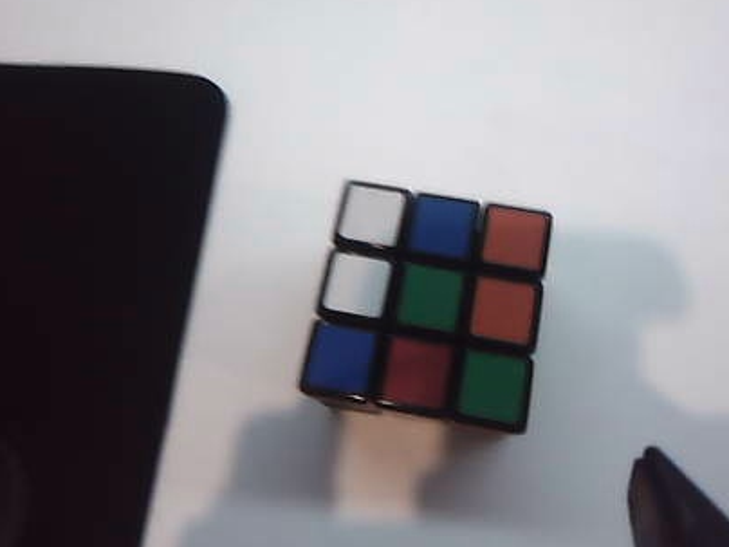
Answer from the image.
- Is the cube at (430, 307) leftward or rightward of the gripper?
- Right
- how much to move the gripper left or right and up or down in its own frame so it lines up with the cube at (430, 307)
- Right by 13 millimeters, down by 59 millimeters
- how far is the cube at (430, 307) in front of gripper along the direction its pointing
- 95 millimeters
